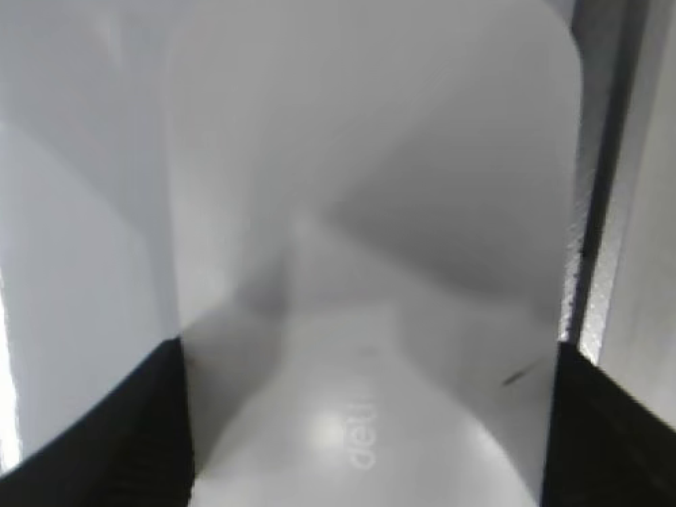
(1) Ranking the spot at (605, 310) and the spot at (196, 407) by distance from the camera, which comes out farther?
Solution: The spot at (605, 310)
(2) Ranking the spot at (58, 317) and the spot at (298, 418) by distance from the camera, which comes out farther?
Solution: The spot at (58, 317)
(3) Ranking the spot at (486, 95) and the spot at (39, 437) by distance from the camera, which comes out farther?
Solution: The spot at (39, 437)
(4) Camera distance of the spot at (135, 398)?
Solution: 9.6 centimeters
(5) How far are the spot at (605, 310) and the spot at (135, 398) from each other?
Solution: 11.1 centimeters
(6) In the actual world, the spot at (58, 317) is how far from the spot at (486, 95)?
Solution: 12.9 centimeters
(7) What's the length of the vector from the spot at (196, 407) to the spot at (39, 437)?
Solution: 10.2 centimeters
